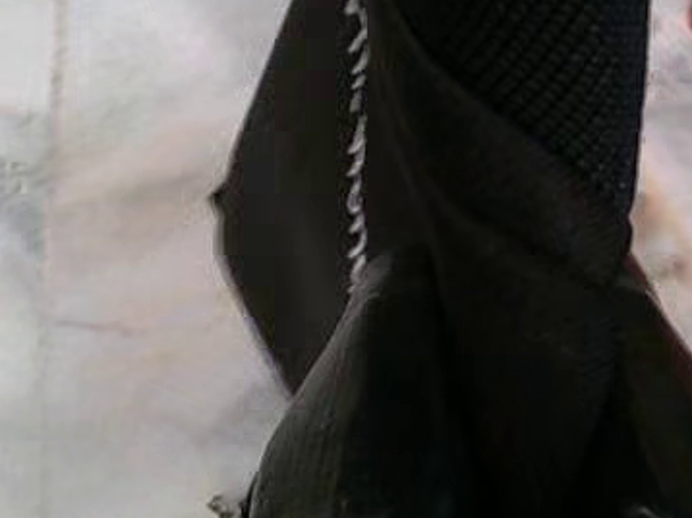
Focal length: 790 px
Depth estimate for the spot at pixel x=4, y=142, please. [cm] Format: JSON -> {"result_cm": 73.0}
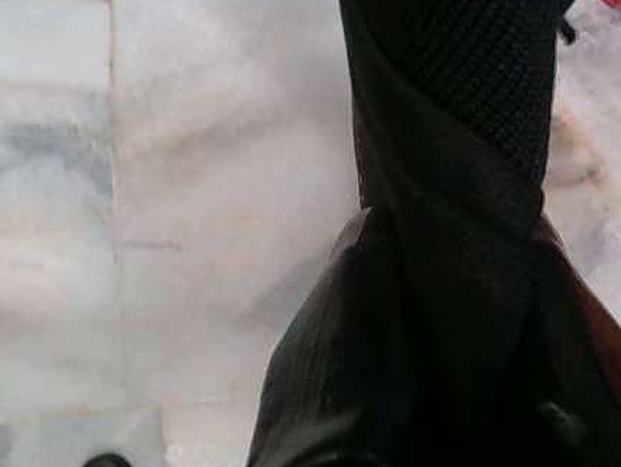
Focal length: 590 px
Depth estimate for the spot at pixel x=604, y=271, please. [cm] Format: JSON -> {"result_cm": 69.8}
